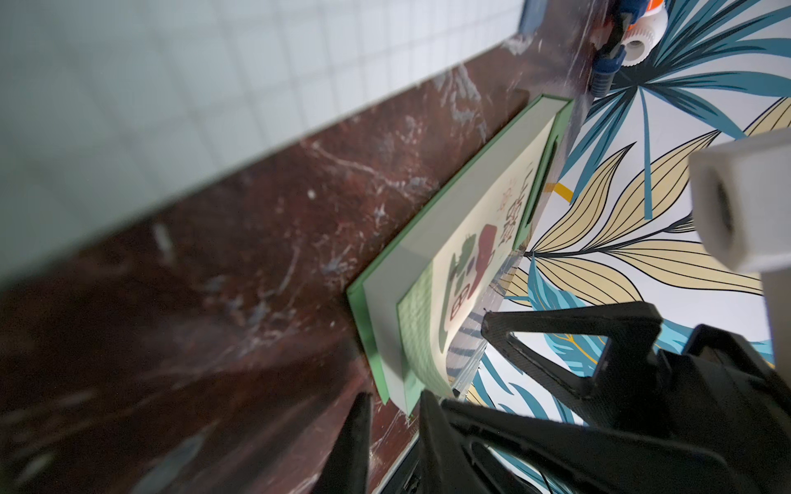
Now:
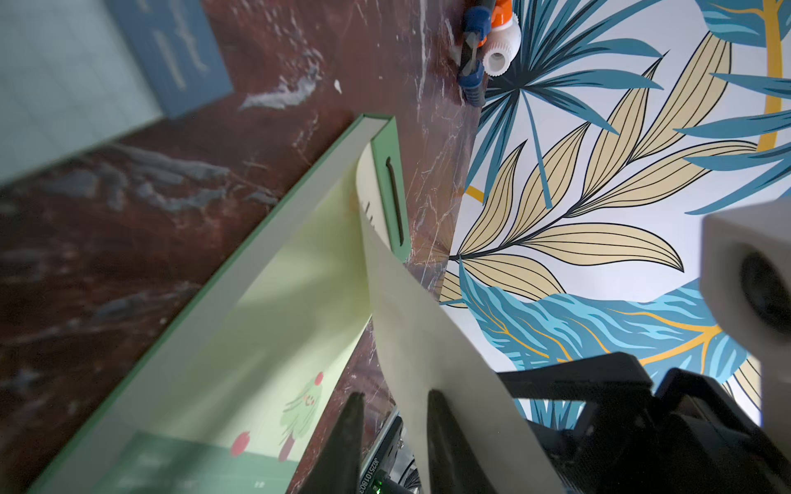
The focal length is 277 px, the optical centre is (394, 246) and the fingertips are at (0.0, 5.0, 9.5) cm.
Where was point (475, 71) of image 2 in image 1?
[617, 56]
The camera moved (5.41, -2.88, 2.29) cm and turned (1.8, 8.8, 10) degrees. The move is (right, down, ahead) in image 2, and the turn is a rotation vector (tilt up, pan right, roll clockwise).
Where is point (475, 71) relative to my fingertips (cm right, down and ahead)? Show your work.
Match in image 1: (617, 56)
Lens distortion: small
Corrected for the turn = (617, 56) rotated by (-1.8, -8.8, -10) degrees = (521, 57)
Shift in x = 521 - 475 = 46 px
Pixels from centre = 521 - 394 = 127 px
Depth = (focal length · move right - pixels from centre · move ahead) / shift = (277 · 5.41 - 127 · 2.29) / 46 = (1498.57 - 290.83) / 46 = 1207.74 / 46 = 26.3 cm
Right of the camera ≈ 7.7 cm
Down from the camera ≈ -15.5 cm
Offset = (right, down, depth) - fingertips = (7.7, -15.5, 26.3) - (0.0, 5.0, 9.5) = (7.7, -20.5, 16.8) cm
Between the fingers? no
